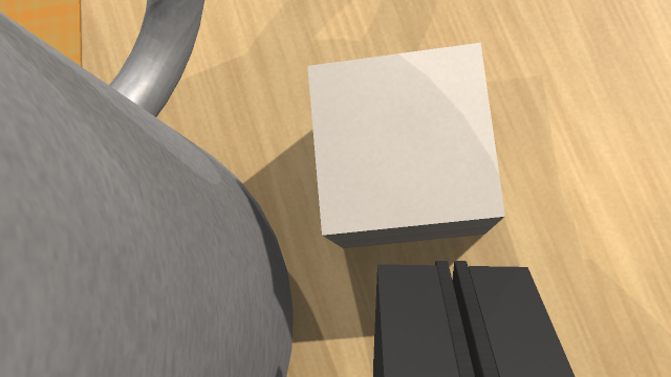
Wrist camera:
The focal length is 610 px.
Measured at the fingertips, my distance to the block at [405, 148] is 28 mm.
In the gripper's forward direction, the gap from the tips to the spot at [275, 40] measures 61 mm.
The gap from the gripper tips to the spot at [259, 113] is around 64 mm.
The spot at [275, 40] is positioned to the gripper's left.
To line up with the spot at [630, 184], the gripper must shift right.
